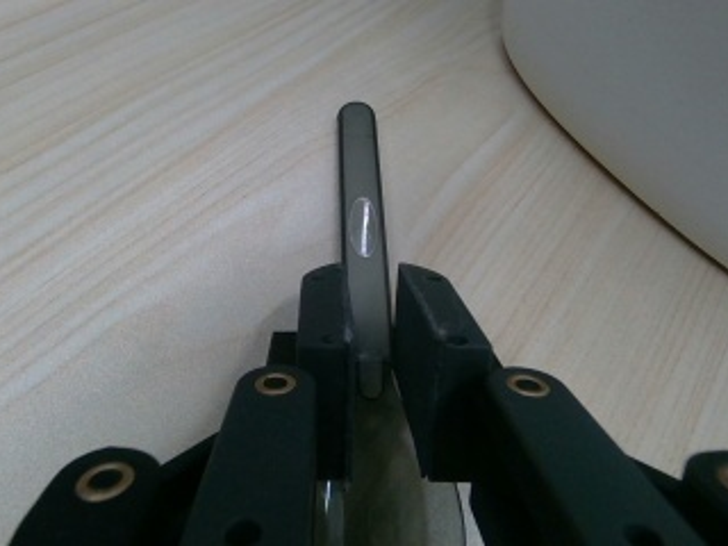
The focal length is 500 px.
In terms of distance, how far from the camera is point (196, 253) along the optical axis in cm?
12.1

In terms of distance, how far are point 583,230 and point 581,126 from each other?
0.036 m

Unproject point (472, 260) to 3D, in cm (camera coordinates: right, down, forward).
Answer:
(2.8, -0.3, 13.4)

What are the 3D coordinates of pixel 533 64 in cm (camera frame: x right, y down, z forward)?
(5.5, -6.8, 16.5)

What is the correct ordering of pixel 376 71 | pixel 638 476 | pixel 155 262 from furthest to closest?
pixel 376 71 → pixel 155 262 → pixel 638 476

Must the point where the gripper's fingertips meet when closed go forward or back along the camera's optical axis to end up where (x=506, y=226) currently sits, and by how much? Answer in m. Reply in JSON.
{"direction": "forward", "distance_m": 0.028}

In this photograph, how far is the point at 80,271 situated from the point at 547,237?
123 millimetres

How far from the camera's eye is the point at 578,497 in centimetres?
5.2

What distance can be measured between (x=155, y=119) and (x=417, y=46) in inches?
3.78

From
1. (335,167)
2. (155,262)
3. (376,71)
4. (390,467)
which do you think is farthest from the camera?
(376,71)

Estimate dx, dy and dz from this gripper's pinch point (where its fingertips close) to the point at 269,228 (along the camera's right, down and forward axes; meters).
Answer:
(-0.026, -0.019, 0.014)

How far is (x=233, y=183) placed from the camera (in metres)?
0.134

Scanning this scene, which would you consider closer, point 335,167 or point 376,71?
point 335,167

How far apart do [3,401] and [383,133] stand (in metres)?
0.121

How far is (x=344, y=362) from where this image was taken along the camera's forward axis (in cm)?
7.4

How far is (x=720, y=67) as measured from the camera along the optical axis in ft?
0.393

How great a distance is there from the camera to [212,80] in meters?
0.154

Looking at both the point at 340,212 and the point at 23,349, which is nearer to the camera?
the point at 23,349

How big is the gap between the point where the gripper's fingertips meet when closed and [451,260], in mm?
31

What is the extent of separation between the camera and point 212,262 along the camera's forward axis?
0.120 metres

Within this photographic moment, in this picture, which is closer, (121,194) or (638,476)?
(638,476)

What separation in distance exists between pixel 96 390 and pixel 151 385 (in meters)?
0.011

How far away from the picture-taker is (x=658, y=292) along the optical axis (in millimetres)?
139

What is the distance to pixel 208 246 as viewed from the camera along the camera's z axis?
12.2cm

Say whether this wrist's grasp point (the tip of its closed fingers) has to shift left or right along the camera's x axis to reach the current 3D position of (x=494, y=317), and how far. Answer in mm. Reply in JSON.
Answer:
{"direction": "right", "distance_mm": 31}

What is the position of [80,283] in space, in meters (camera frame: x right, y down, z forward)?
(-0.067, 0.002, 0.112)
